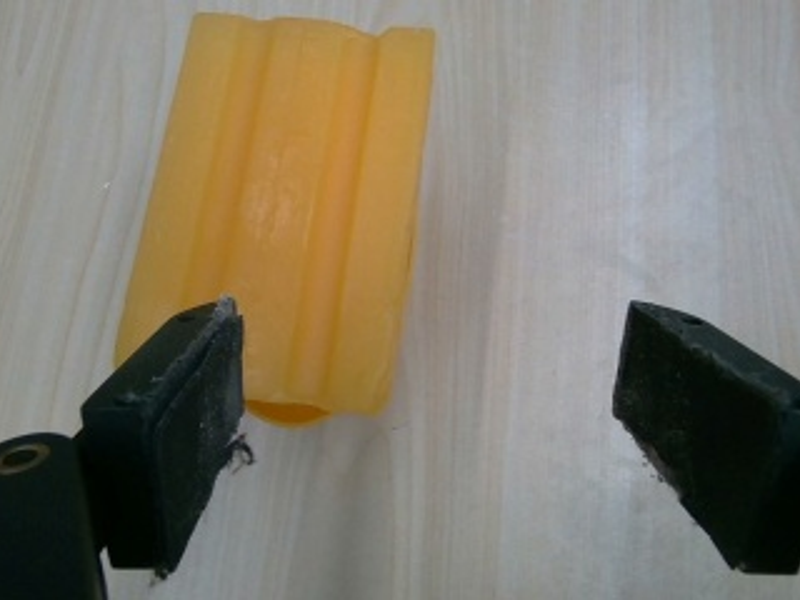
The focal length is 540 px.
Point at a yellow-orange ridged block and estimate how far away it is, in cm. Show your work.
Position in the image: (281, 218)
Edge pixels: (153, 189), (414, 238)
Size in the image = √((414 − 153)² + (238 − 189)²) = 266 px
Actual size ≈ 7.0 cm
Depth = focal length × actual size / size in the image = 540 × 7.0 / 266 = 14.2 cm
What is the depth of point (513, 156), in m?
0.23
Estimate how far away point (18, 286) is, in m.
0.23
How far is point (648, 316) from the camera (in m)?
0.09
